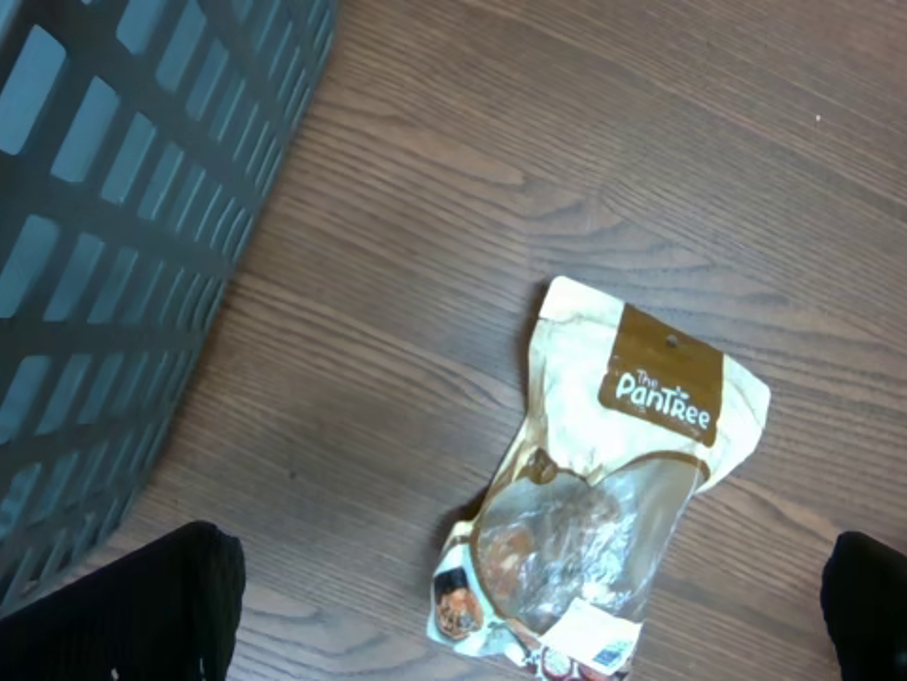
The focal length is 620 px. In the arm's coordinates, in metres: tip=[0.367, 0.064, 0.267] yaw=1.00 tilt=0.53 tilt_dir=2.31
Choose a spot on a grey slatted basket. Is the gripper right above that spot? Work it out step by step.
Grey slatted basket: pixel (116, 106)
Going straight down, the gripper lands at: (457, 422)
Offset right in the image ≈ -0.099 m
Offset up in the image ≈ 0.099 m
Image right, in the arm's axes = (cos(yaw), sin(yaw)) = (cos(1.00), sin(1.00)) = (0.540, 0.841)
Image up, in the arm's axes = (-sin(yaw), cos(yaw)) = (-0.841, 0.540)
Move = offset right · image right + offset up · image up = -0.099 · (0.540, 0.841) + 0.099 · (-0.841, 0.540) = (-0.137, -0.030) m
Target = tip + move = (0.367, 0.064) + (-0.137, -0.030) = (0.230, 0.034) m
Distance to move = √((-0.137)² + (-0.030)²) = 0.140 m
Lined up (within 0.02 m)? 0.140 ≥ 0.02, so no
